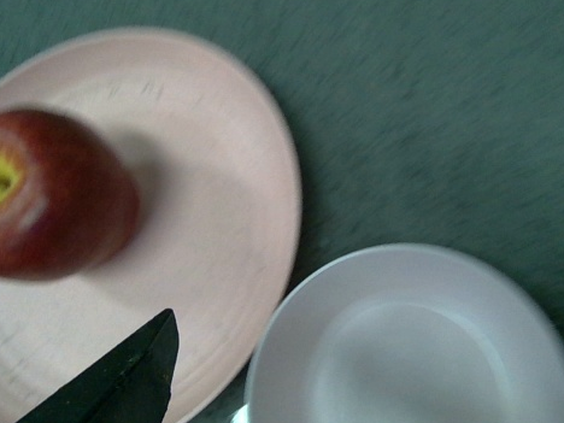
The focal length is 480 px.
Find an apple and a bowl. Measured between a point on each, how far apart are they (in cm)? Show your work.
Apple: pixel (33, 194), depth ≈ 19.5 cm
Bowl: pixel (412, 382), depth ≈ 22.0 cm
Difference across the image ≈ 18.1 cm
Depth difference = 22.0 - 19.5 = 2.5 cm
Straight-line distance = √(difference across the image² + depth difference²) = √(18.1² + 2.5²) = 18.3 cm
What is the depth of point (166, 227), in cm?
26.3
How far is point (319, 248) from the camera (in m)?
0.248
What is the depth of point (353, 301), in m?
0.211
